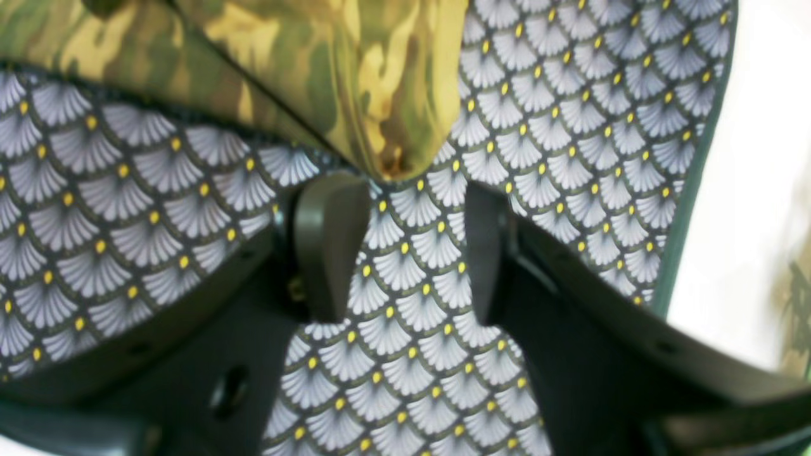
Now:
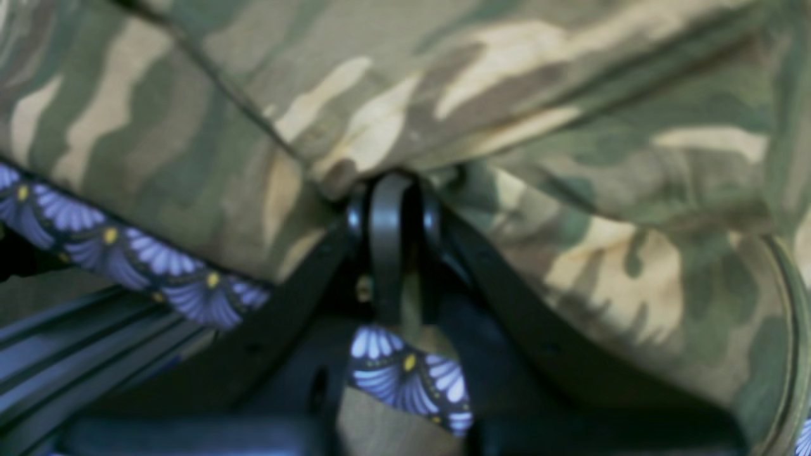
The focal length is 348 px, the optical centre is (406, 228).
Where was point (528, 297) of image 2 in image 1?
on the gripper
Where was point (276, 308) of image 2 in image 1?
on the gripper
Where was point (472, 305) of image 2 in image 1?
on the gripper
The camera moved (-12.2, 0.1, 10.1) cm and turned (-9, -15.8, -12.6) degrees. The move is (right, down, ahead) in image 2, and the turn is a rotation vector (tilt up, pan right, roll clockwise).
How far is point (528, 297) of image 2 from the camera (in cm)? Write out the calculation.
Match in image 1: it moves with the camera, so can't triangulate
Estimated depth ≈ 6.9 cm
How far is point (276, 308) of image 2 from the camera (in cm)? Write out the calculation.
Match in image 1: it moves with the camera, so can't triangulate
Estimated depth ≈ 6.7 cm
